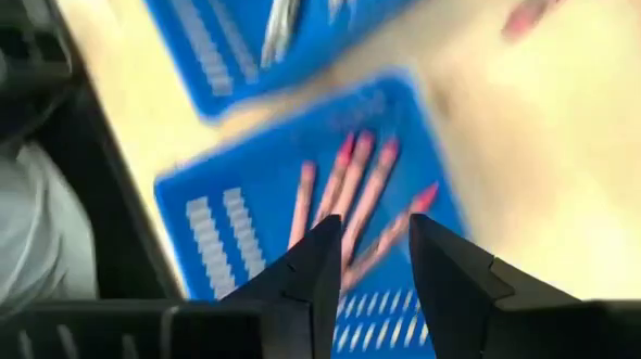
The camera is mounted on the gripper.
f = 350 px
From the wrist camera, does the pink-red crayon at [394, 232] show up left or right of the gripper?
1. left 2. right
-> 2.
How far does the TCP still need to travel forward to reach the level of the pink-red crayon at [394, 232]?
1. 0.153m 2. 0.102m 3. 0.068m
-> 3.
